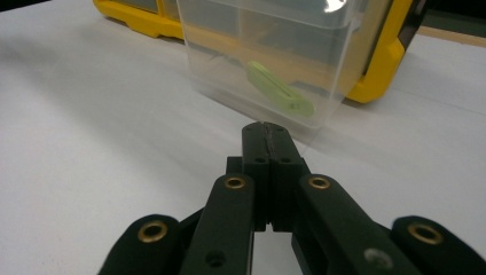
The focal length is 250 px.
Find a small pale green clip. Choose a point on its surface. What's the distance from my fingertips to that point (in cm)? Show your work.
Where the fingertips would meet: pixel (262, 151), depth ≈ 11.2 cm
Small pale green clip: pixel (288, 99), depth ≈ 15.0 cm
Forward = object depth - fingertip depth = 15.0 - 11.2 = 3.8 cm
Right of the fingertips ≈ 1.9 cm
Down from the fingertips ≈ -3.0 cm
Total distance = sqrt(forward^2 + right^2 + down^2) = sqrt(3.8^2 + 1.9^2 + (-3.0)^2) = 5.2 cm
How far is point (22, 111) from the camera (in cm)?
20.8
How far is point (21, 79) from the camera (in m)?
0.244
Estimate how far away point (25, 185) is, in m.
0.155
